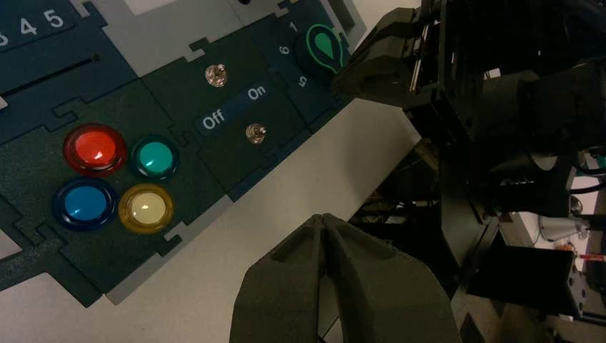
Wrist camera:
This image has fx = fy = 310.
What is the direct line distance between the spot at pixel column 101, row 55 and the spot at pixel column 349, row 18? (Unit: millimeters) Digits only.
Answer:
251
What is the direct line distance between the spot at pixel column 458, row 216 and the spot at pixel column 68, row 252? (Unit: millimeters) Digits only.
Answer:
388
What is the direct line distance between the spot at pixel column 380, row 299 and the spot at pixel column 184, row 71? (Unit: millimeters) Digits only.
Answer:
217
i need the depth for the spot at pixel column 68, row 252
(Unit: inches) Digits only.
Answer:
7.1
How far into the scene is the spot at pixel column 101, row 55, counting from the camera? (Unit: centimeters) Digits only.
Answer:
20.0
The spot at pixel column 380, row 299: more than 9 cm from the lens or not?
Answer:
Nope.
